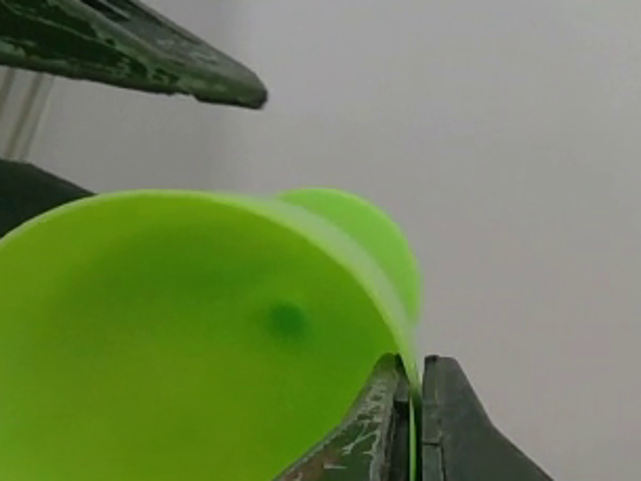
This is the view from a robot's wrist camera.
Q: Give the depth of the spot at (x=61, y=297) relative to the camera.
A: 15.9 cm
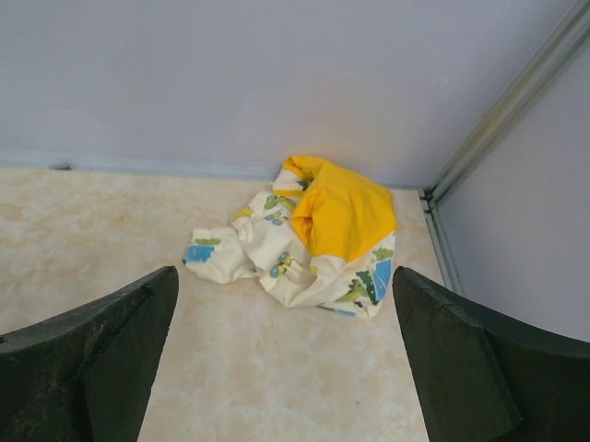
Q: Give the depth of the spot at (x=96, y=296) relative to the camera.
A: 46.4 cm
